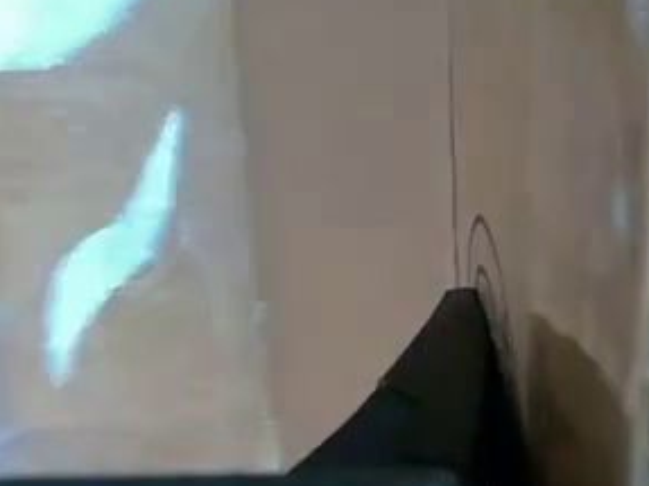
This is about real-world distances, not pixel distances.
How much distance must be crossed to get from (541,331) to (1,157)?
25.2 cm

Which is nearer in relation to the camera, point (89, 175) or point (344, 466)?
point (344, 466)

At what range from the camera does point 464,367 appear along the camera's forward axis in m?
0.078

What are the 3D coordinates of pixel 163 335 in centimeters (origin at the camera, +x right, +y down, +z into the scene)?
(-5.8, 3.4, 28.3)

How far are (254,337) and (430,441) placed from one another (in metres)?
0.222

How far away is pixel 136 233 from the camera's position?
0.283m

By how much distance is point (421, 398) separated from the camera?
71mm

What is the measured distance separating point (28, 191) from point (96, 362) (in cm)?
6.7

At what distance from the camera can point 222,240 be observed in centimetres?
28.2

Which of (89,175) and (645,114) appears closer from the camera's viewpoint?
(645,114)

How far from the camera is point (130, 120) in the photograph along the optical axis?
0.918ft

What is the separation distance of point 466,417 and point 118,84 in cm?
24.0

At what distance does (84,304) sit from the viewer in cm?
28.3

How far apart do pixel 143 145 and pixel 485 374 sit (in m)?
0.224

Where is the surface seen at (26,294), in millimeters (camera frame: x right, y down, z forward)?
(-106, 18, 282)

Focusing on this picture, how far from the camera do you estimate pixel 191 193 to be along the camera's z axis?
282 millimetres

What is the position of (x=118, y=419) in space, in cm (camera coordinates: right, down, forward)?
(-7.3, 6.3, 28.1)

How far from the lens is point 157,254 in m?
0.283

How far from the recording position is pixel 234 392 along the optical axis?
28.2cm
